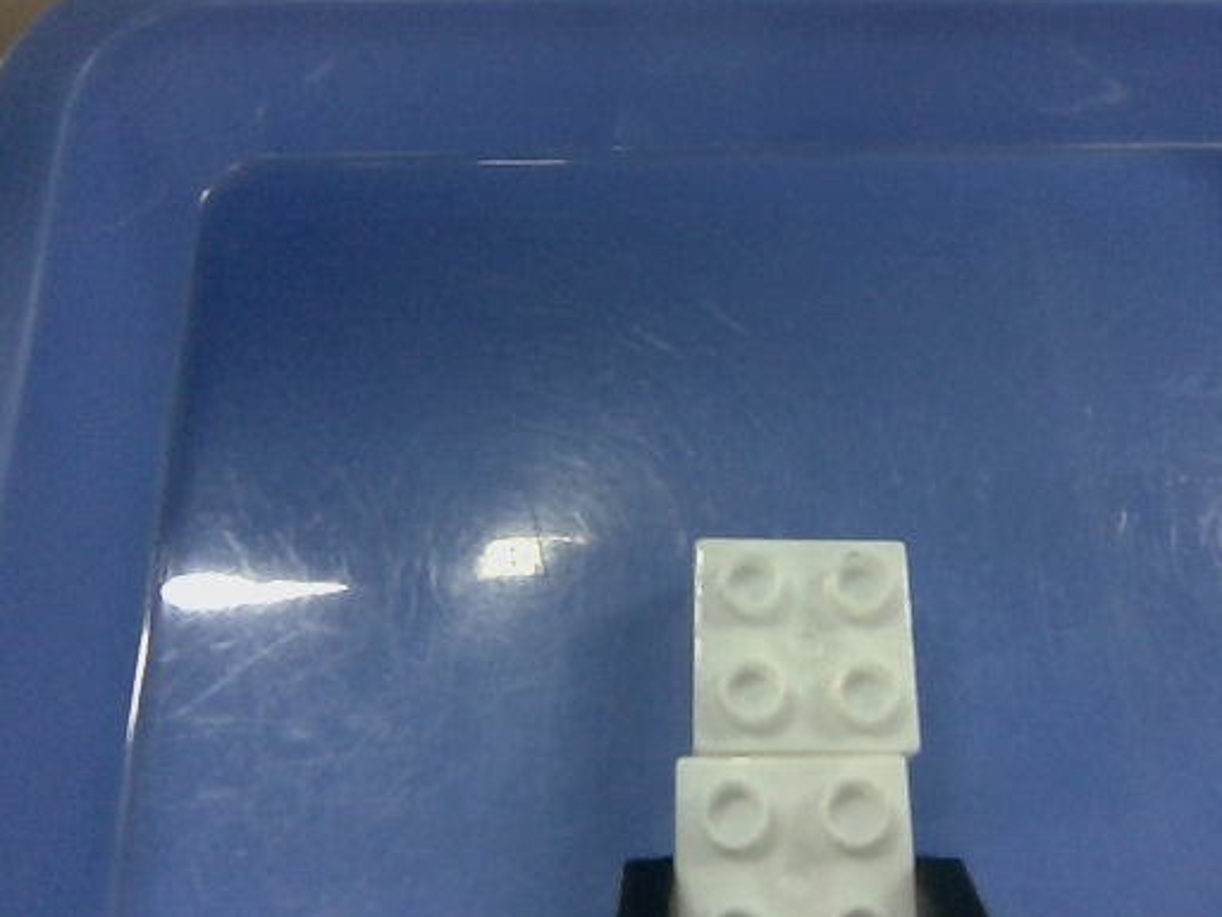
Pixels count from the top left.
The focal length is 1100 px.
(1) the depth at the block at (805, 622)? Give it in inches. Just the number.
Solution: 6.2
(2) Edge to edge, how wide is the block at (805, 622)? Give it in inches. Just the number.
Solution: 1.2
